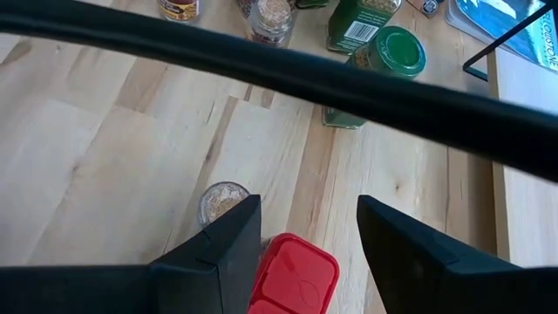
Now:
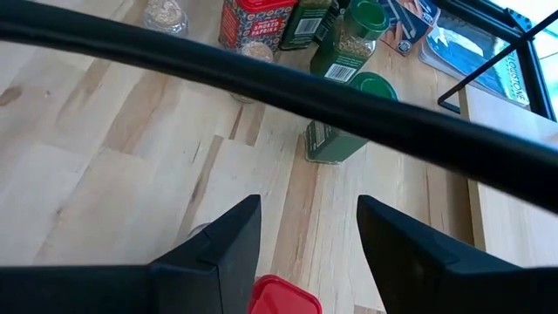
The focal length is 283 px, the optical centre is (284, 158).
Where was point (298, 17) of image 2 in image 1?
out of view
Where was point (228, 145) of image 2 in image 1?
[243, 106]
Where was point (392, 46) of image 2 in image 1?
[416, 6]
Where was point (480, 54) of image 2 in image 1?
[513, 16]
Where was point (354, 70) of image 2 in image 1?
[376, 28]
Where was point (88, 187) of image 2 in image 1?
[102, 145]
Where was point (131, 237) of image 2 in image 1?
[146, 196]
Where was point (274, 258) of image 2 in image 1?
[289, 219]
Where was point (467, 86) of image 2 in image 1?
[498, 49]
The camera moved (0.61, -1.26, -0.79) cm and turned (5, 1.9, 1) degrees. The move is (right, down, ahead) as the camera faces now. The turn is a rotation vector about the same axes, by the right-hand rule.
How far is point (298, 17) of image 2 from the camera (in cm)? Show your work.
Match in image 1: out of view, so can't triangulate
Depth ≈ 31.2 cm
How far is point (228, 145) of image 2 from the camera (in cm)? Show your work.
Match in image 1: (243, 106)
Lens distortion: small
Corrected for the turn = (243, 106) rotated by (-5, -1.9, -1) degrees = (233, 132)
Shift in y = 132 - 145 = -13 px
Pixels from centre = 132 - 158 = -26 px
Depth = (focal length × move down - pixels from centre × move ahead) / shift = (283 × (-1.26) - (-26) × (-0.79)) / (-13) = (-356.58 - 20.54) / (-13) = -377.12 / (-13) = 29.0 cm
